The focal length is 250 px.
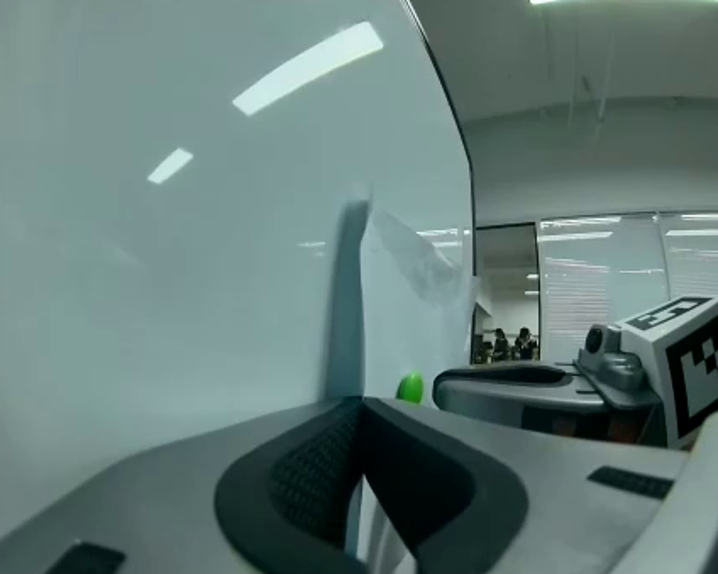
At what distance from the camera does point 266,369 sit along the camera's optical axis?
0.246 feet

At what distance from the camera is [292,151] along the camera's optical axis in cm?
8.2

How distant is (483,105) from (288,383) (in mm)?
3027

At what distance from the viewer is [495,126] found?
2.273 m

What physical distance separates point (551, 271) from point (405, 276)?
2.479 meters

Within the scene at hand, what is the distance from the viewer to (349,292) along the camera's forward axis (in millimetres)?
125

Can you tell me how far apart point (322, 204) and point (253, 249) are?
38 millimetres

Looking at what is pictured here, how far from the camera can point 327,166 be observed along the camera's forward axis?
0.325 feet

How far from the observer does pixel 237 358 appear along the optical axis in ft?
0.218

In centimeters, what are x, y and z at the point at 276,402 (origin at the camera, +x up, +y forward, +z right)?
(-3.8, 7.8, -2.7)

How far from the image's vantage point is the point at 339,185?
0.350 ft

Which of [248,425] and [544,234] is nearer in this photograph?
[248,425]

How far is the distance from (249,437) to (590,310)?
2663mm

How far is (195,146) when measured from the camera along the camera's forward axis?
0.176 ft

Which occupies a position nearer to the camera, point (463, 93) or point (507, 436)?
point (507, 436)

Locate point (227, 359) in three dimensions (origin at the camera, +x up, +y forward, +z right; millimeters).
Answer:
(-20, 64, -35)

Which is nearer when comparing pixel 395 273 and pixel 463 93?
pixel 395 273

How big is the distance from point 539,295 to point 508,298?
507mm

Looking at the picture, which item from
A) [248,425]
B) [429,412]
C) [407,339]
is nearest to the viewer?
[248,425]

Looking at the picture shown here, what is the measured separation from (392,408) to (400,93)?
21.8 centimetres

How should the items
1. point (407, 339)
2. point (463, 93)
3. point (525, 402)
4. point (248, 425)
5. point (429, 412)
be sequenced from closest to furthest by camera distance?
point (248, 425)
point (429, 412)
point (525, 402)
point (407, 339)
point (463, 93)

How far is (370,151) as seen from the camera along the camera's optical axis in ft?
0.425

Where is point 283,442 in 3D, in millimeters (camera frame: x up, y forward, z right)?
(-48, 70, -23)
